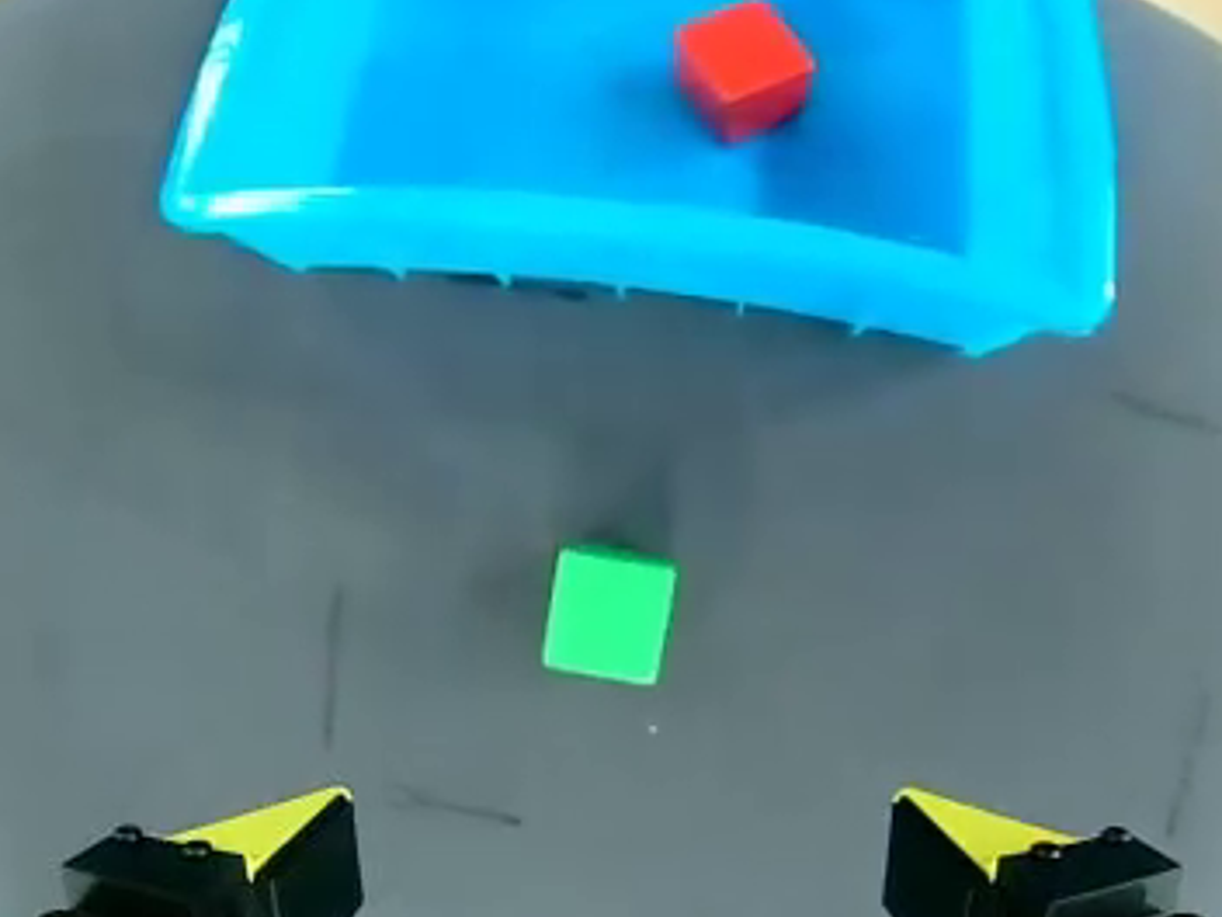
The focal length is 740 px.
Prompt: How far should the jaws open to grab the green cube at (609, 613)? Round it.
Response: 3 centimetres

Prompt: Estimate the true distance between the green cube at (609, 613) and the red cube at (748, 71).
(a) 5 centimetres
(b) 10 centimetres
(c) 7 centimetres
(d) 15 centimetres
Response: (d)

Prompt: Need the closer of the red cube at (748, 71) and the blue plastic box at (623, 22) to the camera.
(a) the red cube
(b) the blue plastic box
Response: (a)

